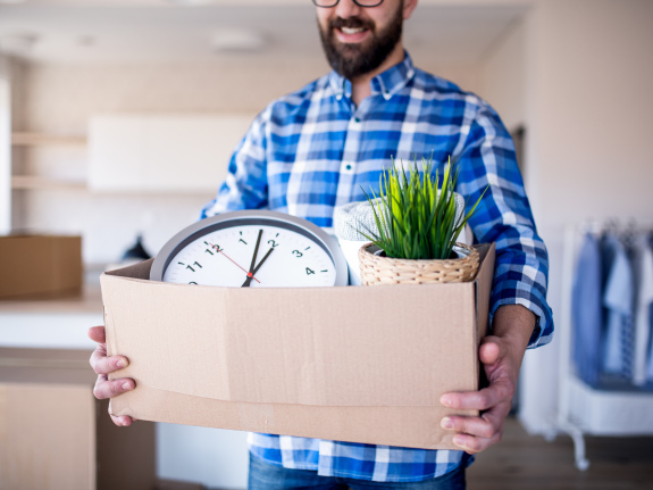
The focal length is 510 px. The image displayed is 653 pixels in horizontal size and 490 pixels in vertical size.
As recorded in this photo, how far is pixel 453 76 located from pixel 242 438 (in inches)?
152

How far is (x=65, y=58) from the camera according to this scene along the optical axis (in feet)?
15.4

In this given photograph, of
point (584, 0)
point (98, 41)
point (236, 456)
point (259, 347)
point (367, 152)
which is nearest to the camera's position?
point (259, 347)

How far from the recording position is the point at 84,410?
144 cm

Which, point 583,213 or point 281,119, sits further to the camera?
point 583,213

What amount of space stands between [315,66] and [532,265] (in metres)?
4.35

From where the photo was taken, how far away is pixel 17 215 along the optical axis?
4.85m

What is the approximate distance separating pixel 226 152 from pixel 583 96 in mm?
2737

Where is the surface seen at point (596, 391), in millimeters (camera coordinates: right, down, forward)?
(1435, 778, 2675)

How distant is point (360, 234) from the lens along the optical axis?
61 cm

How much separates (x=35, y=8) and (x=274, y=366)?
378 centimetres

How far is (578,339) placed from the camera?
2.67 meters

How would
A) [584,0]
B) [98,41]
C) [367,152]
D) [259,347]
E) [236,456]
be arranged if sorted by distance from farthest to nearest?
1. [98,41]
2. [584,0]
3. [236,456]
4. [367,152]
5. [259,347]

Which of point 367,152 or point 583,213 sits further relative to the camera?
point 583,213

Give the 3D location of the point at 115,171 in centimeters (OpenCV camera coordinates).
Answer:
(-184, -64, 443)

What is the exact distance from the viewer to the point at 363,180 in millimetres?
951

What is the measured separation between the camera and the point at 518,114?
11.5 ft

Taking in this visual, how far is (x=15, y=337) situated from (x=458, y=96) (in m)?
1.81

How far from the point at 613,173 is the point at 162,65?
3.94 metres

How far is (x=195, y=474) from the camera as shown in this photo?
2005mm

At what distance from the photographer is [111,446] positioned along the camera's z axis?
5.17 ft

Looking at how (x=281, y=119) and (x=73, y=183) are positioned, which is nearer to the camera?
(x=281, y=119)

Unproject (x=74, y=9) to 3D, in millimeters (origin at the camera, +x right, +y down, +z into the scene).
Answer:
(-1672, -1560, 3379)
